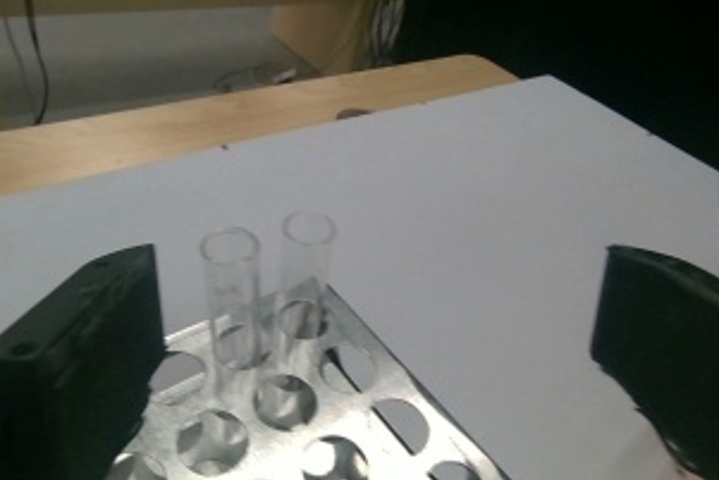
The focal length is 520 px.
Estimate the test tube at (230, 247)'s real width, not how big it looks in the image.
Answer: Approximately 1.4 cm
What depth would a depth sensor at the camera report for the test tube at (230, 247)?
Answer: Approximately 14.1 cm
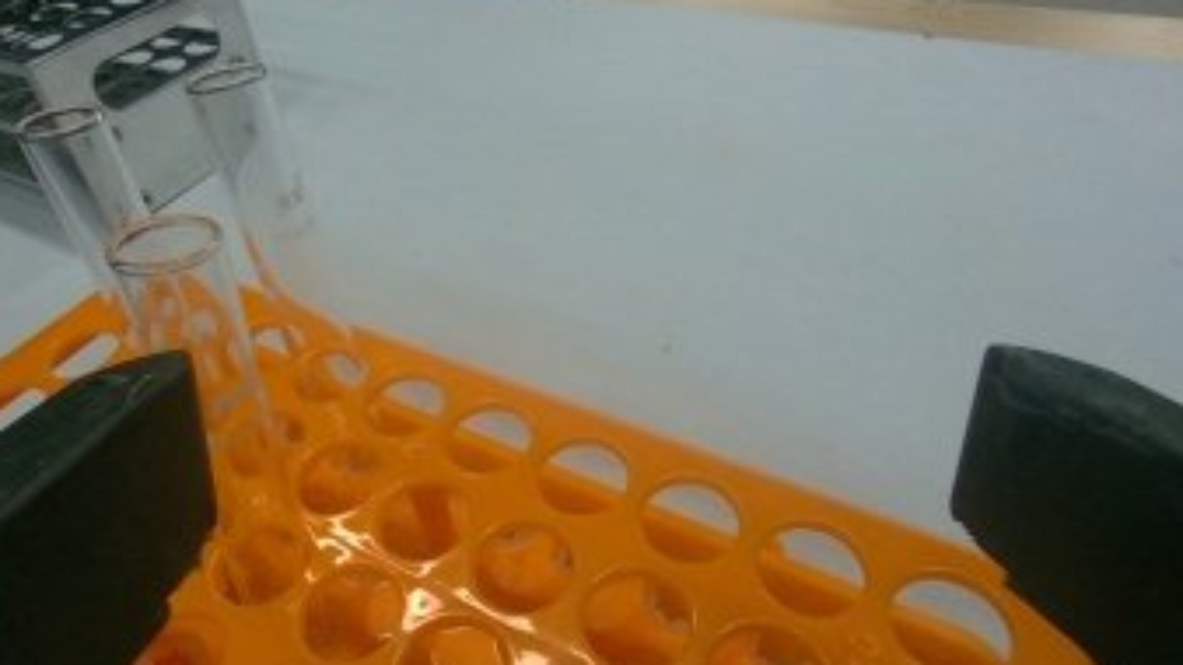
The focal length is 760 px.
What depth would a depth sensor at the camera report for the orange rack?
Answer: Approximately 13.0 cm
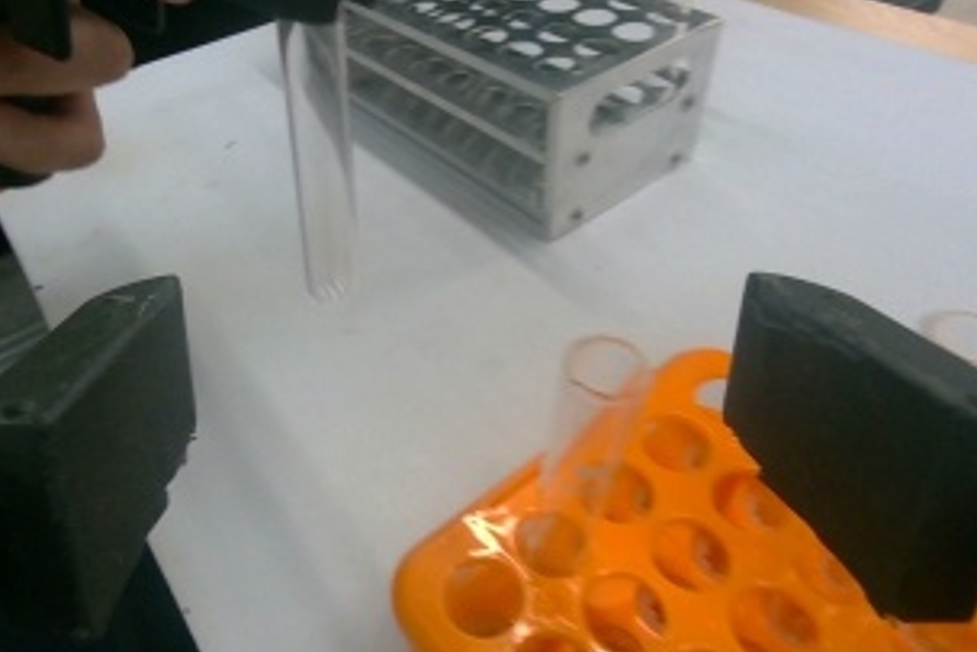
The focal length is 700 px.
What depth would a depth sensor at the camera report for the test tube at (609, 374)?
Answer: Approximately 12.3 cm
